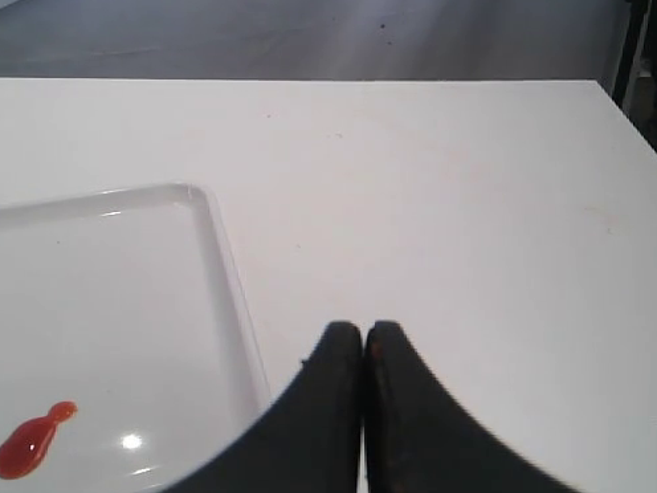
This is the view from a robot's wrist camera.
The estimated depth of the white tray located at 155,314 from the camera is 39 centimetres.
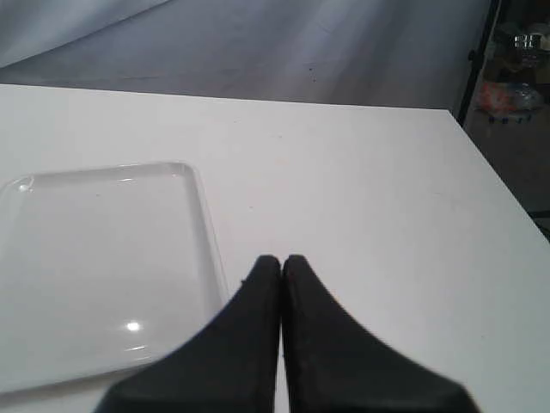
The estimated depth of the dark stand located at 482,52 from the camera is 119 centimetres.
